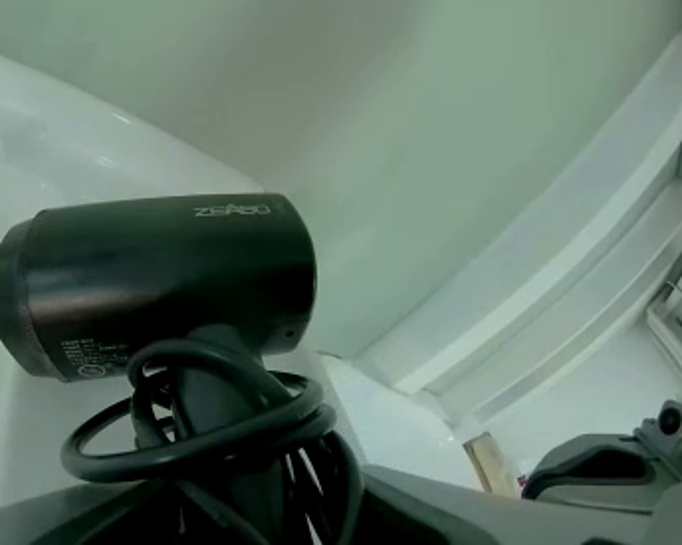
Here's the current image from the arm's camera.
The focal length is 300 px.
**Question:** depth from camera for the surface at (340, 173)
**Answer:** The surface at (340, 173) has a depth from the camera of 58.5 cm.

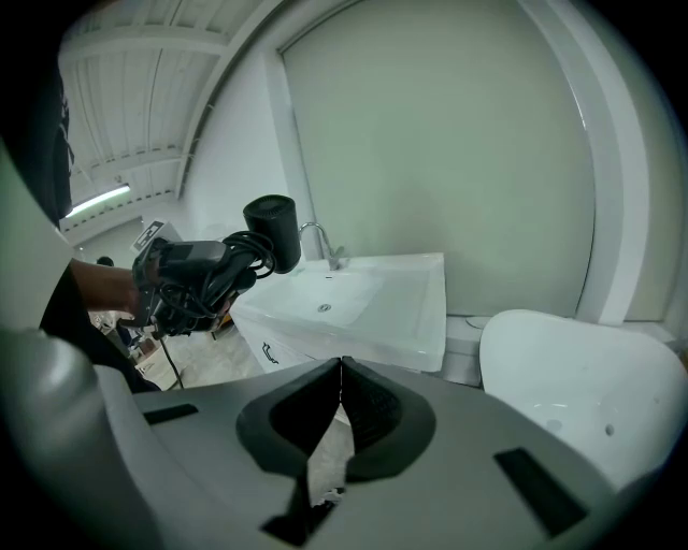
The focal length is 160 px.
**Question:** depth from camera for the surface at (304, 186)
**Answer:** The surface at (304, 186) has a depth from the camera of 90.7 cm.

